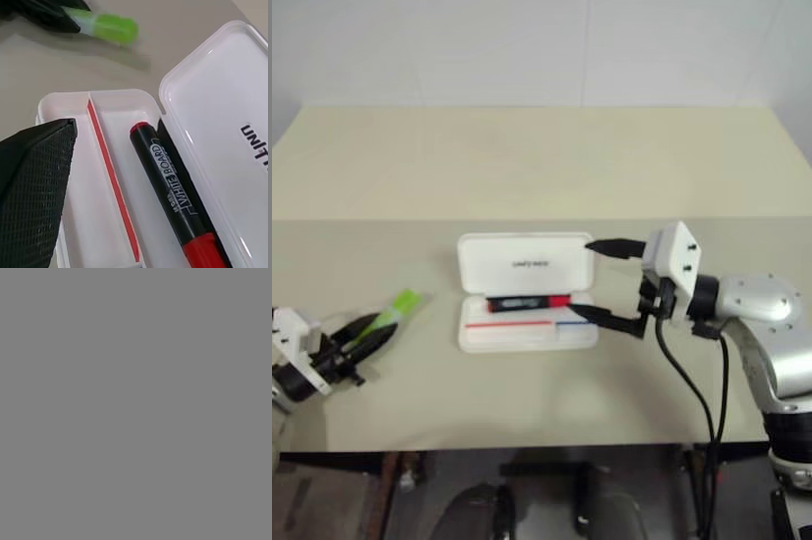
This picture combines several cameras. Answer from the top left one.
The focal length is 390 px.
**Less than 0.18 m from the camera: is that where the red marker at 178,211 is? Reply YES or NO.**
NO.

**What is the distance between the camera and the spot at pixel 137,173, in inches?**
Maybe 10.7 in.

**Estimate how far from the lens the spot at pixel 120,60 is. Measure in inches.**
About 14.6 in from the camera.

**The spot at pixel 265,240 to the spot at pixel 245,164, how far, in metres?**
Close to 0.048 m.

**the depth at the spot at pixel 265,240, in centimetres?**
I'd say 22.6 cm.

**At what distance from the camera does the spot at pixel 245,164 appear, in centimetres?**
Maybe 24.5 cm.

